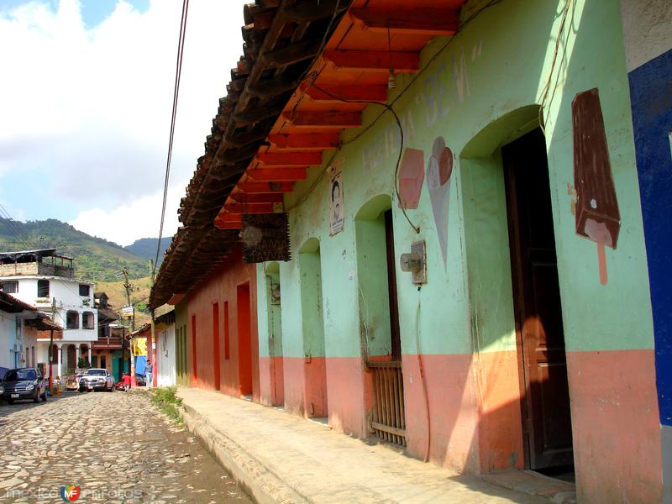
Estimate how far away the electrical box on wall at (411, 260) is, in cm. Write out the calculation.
Edges: (416, 241), (416, 285)
Real span ≈ 38.1 cm
Apparent span = 285 − 241 = 44 px
Focal length ≈ 660 px
Distance from the camera = focal length × real span ÷ apparent span = 660 × 38.1 ÷ 44 = 571.5 cm
